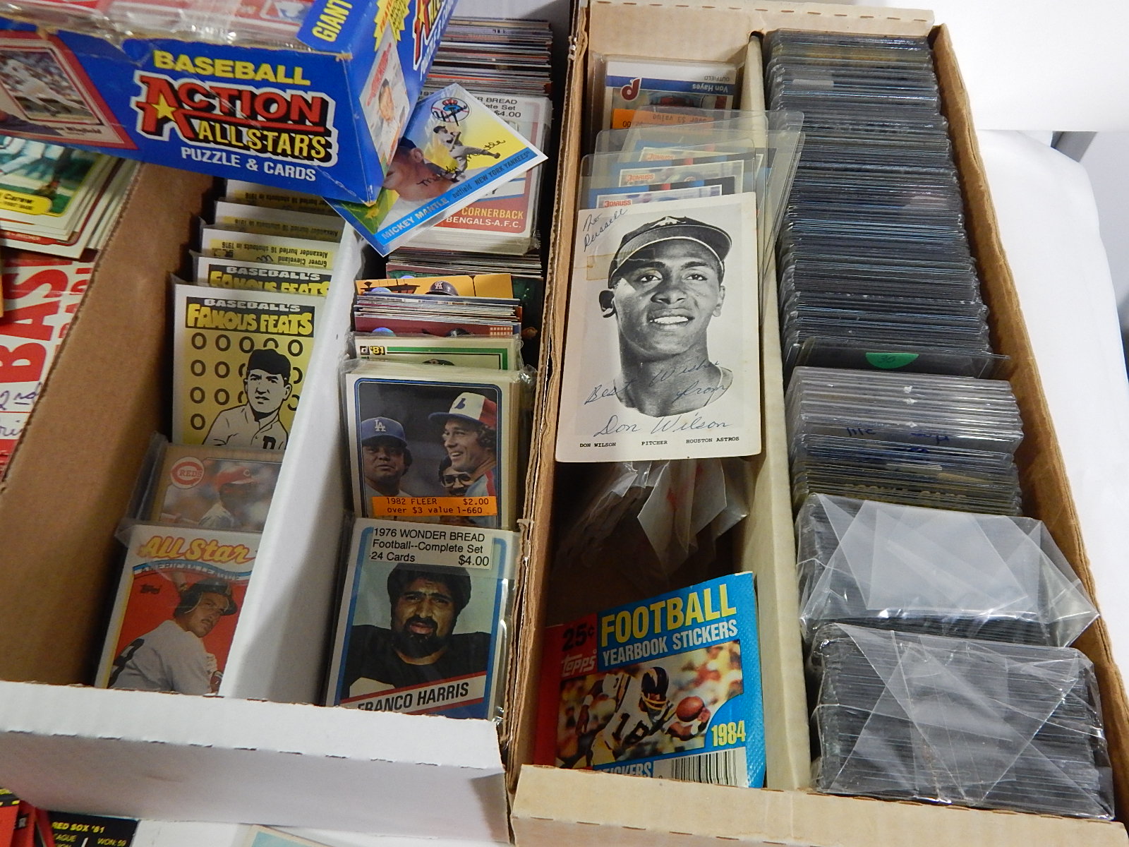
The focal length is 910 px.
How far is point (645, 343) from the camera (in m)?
0.371
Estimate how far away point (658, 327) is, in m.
0.371
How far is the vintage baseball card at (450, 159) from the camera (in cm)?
39.4
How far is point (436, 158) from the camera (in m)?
0.394
